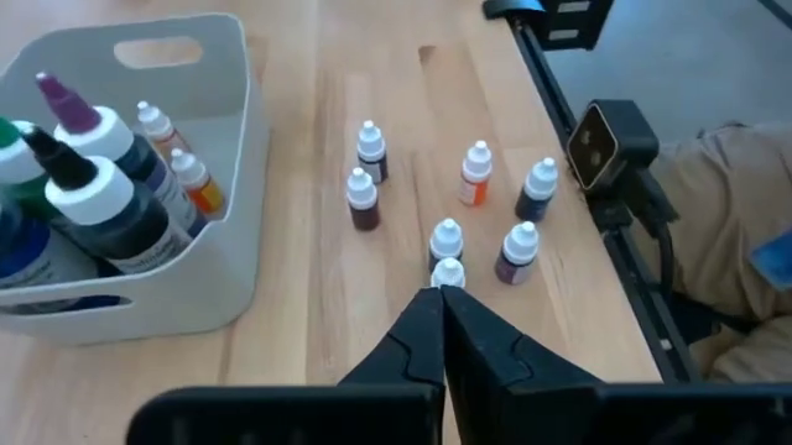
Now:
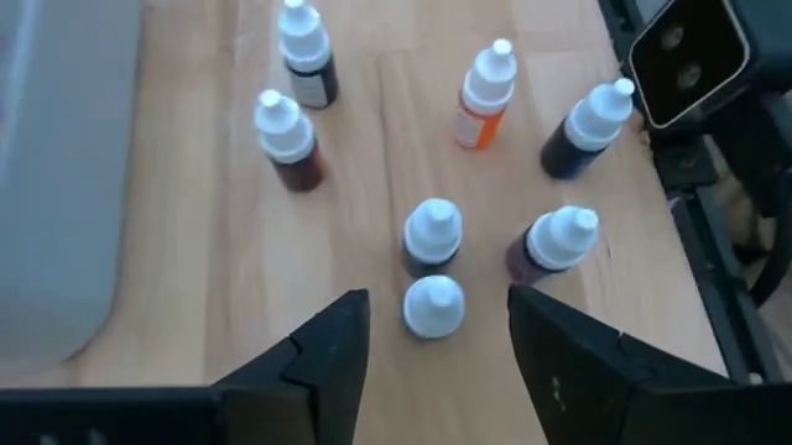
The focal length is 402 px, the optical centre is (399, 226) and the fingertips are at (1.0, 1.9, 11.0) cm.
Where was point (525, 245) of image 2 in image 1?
[502, 252]
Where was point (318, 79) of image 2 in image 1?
[377, 166]
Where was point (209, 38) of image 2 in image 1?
[308, 146]
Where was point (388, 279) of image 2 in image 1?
[421, 281]
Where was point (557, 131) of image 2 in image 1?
[521, 191]
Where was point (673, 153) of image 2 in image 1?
[601, 205]
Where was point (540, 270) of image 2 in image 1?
[512, 266]
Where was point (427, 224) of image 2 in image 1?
[442, 231]
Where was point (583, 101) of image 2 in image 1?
[530, 171]
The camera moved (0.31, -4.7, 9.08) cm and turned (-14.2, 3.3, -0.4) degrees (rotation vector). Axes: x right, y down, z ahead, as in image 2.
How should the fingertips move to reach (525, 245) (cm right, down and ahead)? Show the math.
Match in image 1: (502, 252)
Lens distortion: small
With the camera's turn undone = (502, 252) rotated by (14.2, -3.3, 0.4) degrees = (479, 152)
Shift in y = 152 − 245 = -93 px
Pixels from centre = 152 − 226 = -74 px
Depth = (focal length × move down − pixels from centre × move ahead) ÷ shift = (402 × (-4.7) − (-74) × 9.08) ÷ (-93) = (-1889.4 − (-671.92)) ÷ (-93) = -1217.48 ÷ (-93) = 13.1 cm
Right of the camera = (x − centre x) × depth ÷ focal length = (525 − 399) × 13.1 ÷ 402 = 4.1 cm
Down from the camera = (y − centre y) × depth ÷ focal length = (245 − 226) × 13.1 ÷ 402 = 0.6 cm
Offset = (right, down, depth) − fingertips = (4.1, 0.6, 13.1) − (1.0, 1.9, 11.0) = (3.1, -1.3, 2.1) cm
Is that point where the fingertips would close? no
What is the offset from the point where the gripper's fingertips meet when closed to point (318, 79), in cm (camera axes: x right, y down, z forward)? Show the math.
Match in image 1: (377, 166)
Lens distortion: small
With the camera's turn undone = (377, 166) rotated by (14.2, -3.3, 0.4) degrees = (352, 57)
Shift in x = 352 − 318 = 34 px
Pixels from centre = 352 − 399 = -47 px
Depth = (focal length × move right − pixels from centre × move ahead) ÷ shift = (402 × 0.31 − (-47) × 9.08) ÷ 34 = (124.62 − (-426.76)) ÷ 34 = 551.38 ÷ 34 = 16.2 cm
Right of the camera = (x − centre x) × depth ÷ focal length = (318 − 399) × 16.2 ÷ 402 = -3.3 cm
Down from the camera = (y − centre y) × depth ÷ focal length = (79 − 226) × 16.2 ÷ 402 = -5.9 cm
Offset = (right, down, depth) − fingertips = (-3.3, -5.9, 16.2) − (1.0, 1.9, 11.0) = (-4.3, -7.8, 5.2) cm
Is that point where the fingertips would close? no
